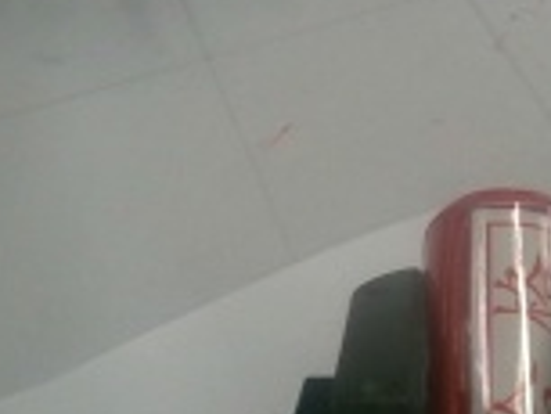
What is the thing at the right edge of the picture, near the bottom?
A shiny red cylinder with a pale, red-patterned panel

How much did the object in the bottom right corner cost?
Can't tell its price from the photo

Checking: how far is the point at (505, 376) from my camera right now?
85 mm

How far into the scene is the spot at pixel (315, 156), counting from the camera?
241 mm

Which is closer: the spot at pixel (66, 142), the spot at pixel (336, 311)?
the spot at pixel (336, 311)

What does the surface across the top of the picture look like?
It is a pale grey surface divided by thin lines, like a tiled floor.

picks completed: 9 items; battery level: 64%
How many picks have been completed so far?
9 items have been picked so far.

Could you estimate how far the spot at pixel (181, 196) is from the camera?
238 mm

